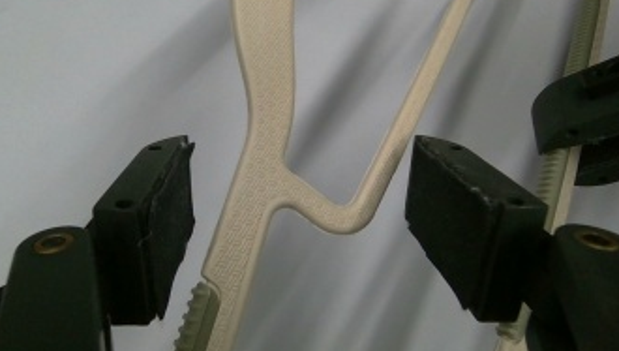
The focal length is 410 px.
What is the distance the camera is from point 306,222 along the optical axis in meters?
0.160

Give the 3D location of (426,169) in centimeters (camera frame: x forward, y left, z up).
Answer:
(9.9, -2.7, 0.1)

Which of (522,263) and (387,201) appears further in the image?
(387,201)

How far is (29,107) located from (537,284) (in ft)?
0.581

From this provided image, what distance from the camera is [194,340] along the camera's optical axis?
0.261ft

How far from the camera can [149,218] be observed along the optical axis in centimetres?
7.4

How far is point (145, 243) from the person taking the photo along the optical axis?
7.3 centimetres

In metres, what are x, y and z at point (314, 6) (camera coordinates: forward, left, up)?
(0.202, -0.002, 0.084)

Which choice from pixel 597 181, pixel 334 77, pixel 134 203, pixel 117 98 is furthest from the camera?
pixel 334 77

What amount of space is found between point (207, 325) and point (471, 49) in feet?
0.628

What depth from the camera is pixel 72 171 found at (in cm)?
14.7

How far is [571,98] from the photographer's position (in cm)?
12.9

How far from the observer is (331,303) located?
0.150 m

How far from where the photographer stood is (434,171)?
95 mm

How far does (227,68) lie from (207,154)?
0.043m

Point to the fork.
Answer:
[291,196]

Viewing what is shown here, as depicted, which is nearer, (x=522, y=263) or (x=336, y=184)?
(x=522, y=263)

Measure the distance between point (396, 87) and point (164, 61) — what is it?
107 millimetres
